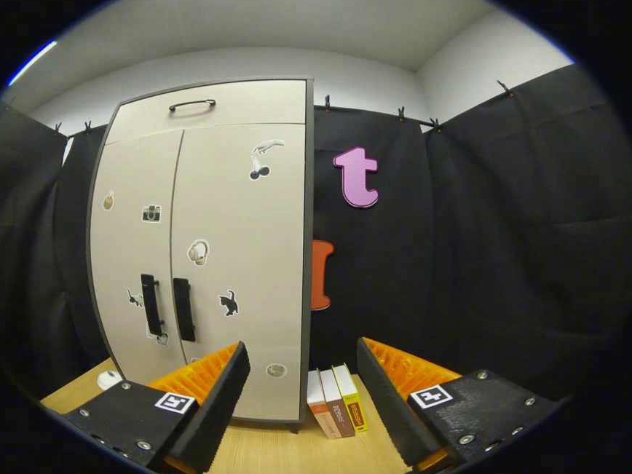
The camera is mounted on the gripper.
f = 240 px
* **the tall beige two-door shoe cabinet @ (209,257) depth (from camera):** 15.5 inches
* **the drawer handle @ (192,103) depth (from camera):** 15.7 inches
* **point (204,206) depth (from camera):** 15.5 inches
